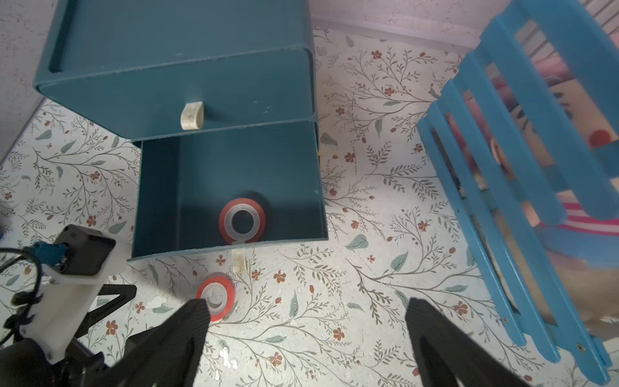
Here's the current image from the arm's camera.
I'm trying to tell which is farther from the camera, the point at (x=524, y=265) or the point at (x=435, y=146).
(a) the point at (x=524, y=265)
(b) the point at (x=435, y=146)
(b) the point at (x=435, y=146)
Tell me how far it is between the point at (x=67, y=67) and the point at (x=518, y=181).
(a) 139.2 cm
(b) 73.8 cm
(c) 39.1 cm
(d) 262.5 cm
(c) 39.1 cm
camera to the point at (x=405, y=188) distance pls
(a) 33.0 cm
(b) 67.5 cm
(a) 33.0 cm
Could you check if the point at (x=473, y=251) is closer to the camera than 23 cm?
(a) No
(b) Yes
(a) No
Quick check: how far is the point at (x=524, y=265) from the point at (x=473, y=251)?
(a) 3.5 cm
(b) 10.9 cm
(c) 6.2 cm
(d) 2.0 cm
(c) 6.2 cm
